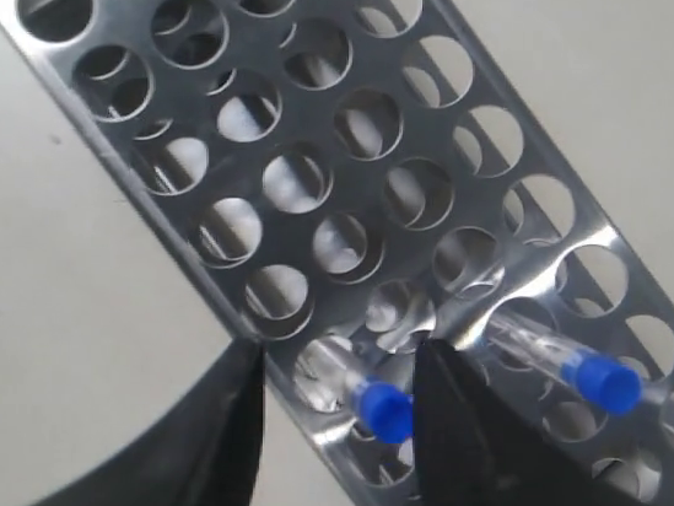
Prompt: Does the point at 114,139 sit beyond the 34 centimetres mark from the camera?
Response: Nope.

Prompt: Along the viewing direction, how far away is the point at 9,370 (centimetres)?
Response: It's 24.8 centimetres away.

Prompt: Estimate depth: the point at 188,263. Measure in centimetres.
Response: Approximately 16.8 centimetres.

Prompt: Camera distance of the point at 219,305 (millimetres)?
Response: About 169 millimetres.

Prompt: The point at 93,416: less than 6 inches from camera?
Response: Nope.

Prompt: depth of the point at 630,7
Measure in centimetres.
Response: 27.3 centimetres.

